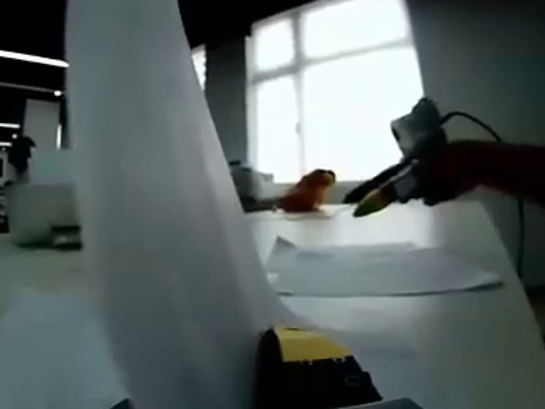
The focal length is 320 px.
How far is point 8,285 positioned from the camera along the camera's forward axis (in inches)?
12.10

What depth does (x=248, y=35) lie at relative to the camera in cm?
307.4

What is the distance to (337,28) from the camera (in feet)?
8.289

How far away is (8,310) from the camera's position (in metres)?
0.234

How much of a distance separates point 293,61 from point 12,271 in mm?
2913

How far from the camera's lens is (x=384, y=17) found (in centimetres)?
226.1

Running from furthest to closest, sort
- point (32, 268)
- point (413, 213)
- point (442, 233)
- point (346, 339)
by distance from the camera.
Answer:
point (413, 213) → point (442, 233) → point (32, 268) → point (346, 339)

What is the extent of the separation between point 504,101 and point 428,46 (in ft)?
2.423

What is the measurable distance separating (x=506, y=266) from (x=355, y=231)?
50.7cm

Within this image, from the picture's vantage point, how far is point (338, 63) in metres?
2.554

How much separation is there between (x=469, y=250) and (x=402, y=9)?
97.69 inches

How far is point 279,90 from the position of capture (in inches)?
115.37

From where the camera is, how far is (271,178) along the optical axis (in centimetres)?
274.3

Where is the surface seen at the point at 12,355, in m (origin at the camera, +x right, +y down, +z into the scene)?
(-0.191, 0.120, 0.162)

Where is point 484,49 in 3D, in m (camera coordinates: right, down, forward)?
(1.619, -1.108, 1.808)

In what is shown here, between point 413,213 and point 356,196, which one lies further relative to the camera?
point 413,213

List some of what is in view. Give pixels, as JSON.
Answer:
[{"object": "sheet", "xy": [154, 268]}]

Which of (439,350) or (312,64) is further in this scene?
(312,64)
